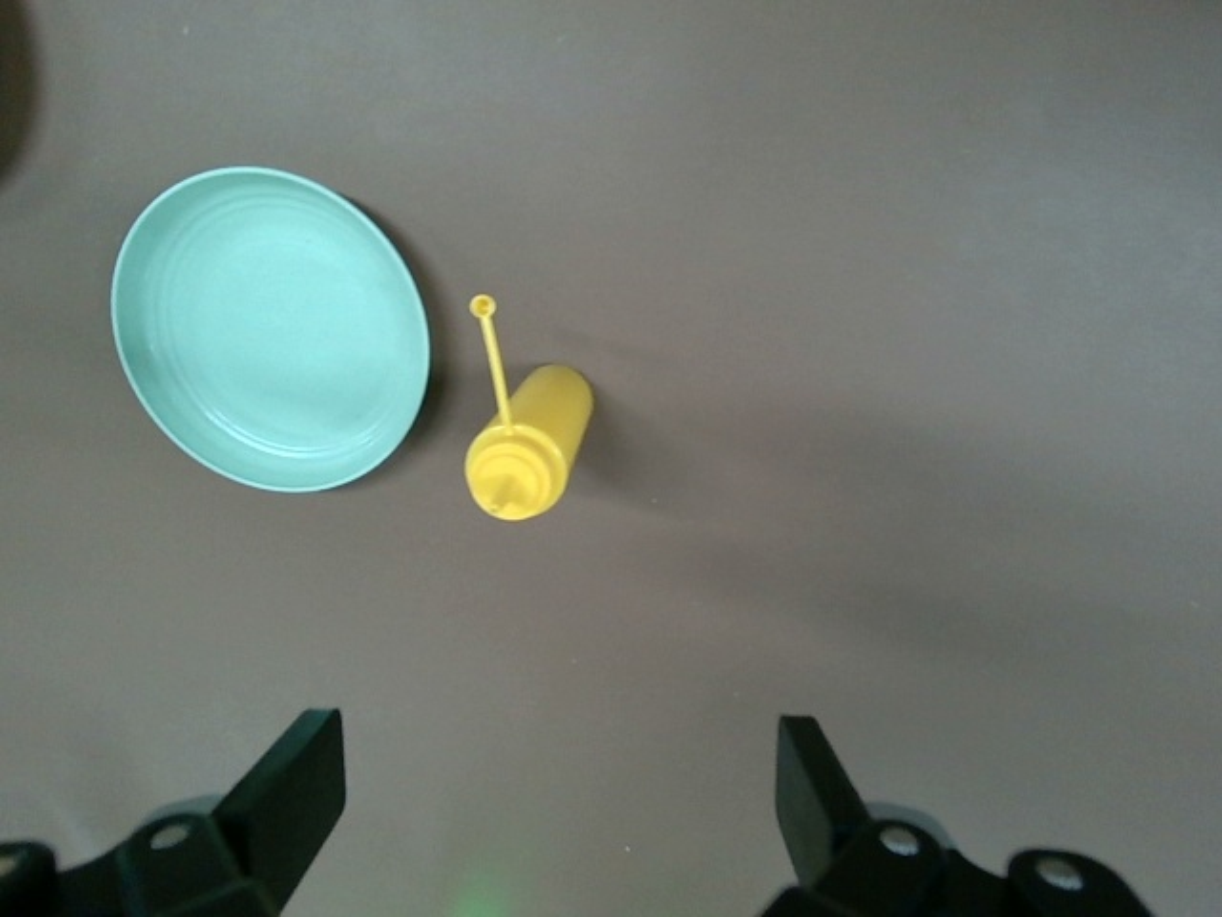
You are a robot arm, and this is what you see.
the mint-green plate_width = 20 centimeters
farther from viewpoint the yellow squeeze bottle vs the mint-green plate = the mint-green plate
